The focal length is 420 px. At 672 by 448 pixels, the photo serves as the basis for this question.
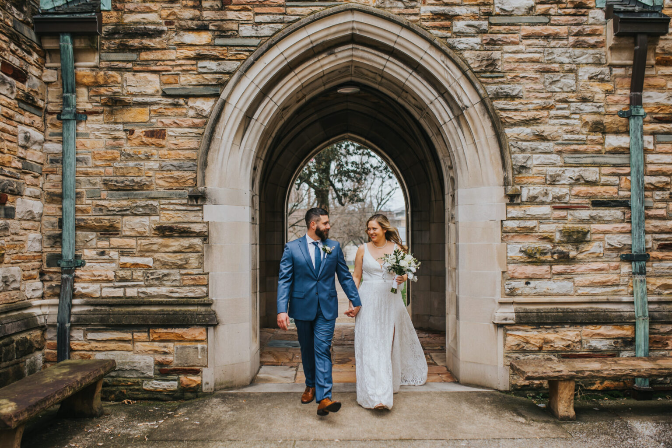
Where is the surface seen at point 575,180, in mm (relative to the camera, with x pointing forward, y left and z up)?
(4402, -2506, 452)

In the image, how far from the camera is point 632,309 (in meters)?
4.35

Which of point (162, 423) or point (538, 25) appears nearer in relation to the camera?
point (162, 423)

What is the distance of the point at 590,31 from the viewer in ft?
14.5

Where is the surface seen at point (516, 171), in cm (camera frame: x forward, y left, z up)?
(441, -190, 55)

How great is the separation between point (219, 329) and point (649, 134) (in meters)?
4.94

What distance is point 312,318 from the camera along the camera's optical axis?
377 centimetres

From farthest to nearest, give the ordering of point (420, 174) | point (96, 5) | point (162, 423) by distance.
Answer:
point (420, 174), point (96, 5), point (162, 423)

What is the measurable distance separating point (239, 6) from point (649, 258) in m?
5.01

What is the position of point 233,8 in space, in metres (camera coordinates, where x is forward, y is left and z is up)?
(4.39, 1.07, 2.25)

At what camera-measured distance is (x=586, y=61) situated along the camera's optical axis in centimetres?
442

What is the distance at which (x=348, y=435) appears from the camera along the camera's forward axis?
3.36 meters

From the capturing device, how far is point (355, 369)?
5.09 meters

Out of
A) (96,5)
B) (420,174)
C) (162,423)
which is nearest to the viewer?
(162,423)

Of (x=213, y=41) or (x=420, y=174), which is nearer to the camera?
(x=213, y=41)

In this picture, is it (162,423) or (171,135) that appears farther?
(171,135)

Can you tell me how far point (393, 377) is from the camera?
4.15m

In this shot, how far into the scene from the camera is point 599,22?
4414 mm

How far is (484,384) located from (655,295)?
2.00 meters

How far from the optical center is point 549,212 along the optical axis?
439cm

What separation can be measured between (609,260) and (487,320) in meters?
1.42

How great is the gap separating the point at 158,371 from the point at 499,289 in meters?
3.61

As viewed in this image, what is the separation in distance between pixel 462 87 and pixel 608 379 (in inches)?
125
